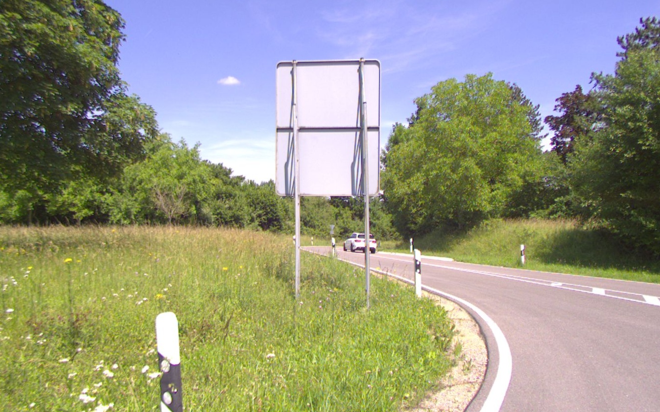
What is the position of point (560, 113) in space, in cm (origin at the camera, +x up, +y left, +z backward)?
(869, -2249, -5029)

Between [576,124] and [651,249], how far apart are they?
30.3 m

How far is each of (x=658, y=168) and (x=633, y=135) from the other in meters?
2.18

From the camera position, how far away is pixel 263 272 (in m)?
9.11

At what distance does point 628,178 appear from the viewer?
68.2 feet

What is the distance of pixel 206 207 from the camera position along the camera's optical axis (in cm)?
4920

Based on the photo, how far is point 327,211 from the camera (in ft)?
256

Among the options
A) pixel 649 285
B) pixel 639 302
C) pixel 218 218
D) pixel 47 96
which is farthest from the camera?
pixel 218 218

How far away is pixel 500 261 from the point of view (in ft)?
79.3

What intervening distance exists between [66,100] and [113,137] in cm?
337

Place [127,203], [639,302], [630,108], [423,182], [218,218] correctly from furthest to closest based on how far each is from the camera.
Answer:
1. [218,218]
2. [127,203]
3. [423,182]
4. [630,108]
5. [639,302]

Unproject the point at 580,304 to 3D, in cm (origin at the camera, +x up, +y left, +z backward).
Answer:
(-185, -485, -988)

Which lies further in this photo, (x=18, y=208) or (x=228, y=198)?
(x=228, y=198)

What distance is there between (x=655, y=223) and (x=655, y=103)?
476cm

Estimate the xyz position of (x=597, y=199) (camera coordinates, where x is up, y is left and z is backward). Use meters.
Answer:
(0.26, -10.85, -20.94)

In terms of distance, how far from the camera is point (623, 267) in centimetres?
2092

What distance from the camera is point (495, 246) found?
3022 cm

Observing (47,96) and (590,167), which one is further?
(590,167)

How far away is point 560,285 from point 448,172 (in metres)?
20.5

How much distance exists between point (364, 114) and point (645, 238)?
53.6 feet

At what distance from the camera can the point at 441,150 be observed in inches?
1456

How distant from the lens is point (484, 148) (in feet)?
110
